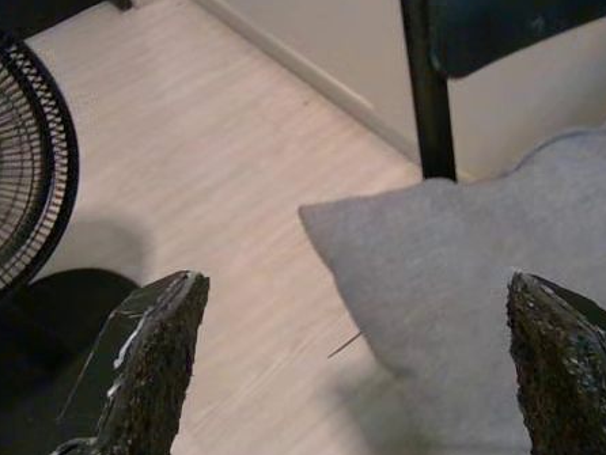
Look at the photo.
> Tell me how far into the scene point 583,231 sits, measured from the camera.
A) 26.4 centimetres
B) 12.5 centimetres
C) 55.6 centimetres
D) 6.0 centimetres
A
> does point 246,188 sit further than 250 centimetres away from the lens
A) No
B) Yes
A
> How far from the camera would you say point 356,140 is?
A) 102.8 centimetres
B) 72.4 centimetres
A
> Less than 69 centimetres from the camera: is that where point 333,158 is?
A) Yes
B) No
B
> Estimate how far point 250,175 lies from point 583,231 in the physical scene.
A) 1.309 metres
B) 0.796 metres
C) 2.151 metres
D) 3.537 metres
B
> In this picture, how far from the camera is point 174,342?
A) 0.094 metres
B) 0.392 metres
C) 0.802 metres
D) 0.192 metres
A
